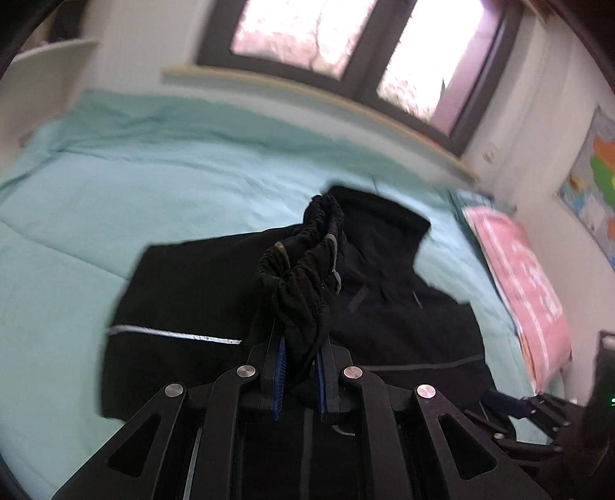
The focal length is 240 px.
Q1. Is the point at (352,262) nearer to the point the photo was taken from than the point at (384,79)? Yes or no?
A1. yes

Q2. Checking: how far is the point at (384,79) from the point at (148,115), in inches? Use a full sentence.
A2. The direct distance between the point at (384,79) and the point at (148,115) works out to 33.0 in.

Q3. Along the viewing direction, how far away is the point at (474,152), in inches? Use a full sentence.
A3. Seen from the camera, the point at (474,152) lies at a depth of 31.7 in.

